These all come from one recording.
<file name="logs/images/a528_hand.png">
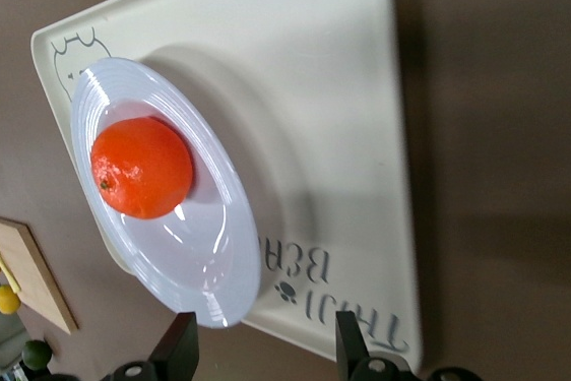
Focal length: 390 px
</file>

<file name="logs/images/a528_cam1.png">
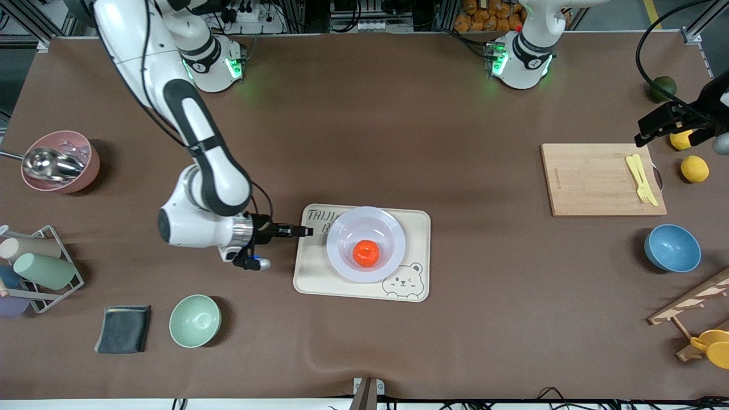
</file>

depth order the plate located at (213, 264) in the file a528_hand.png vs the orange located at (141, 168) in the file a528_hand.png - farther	plate
